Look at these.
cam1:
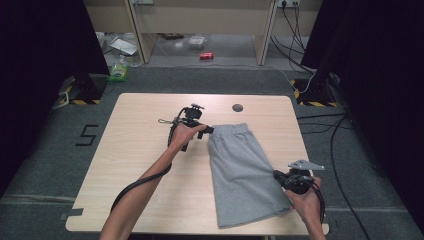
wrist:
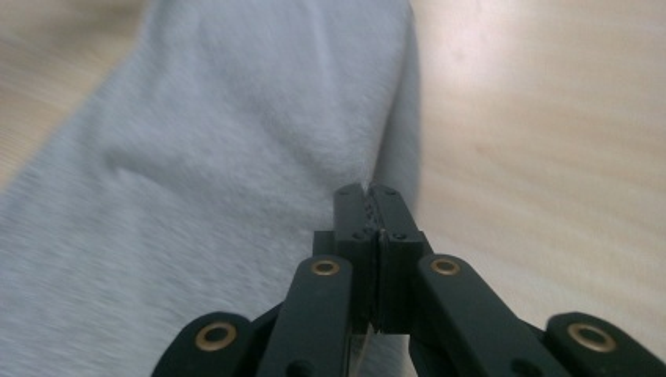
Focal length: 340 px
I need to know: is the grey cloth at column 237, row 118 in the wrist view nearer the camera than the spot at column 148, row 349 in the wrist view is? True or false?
False

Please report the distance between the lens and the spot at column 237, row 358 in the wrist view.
5.2 cm

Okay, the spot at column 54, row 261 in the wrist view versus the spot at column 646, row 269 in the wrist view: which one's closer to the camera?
The spot at column 646, row 269 in the wrist view

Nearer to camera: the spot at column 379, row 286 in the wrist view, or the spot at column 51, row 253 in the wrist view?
The spot at column 379, row 286 in the wrist view

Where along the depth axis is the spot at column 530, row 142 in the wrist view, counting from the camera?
17.3 cm

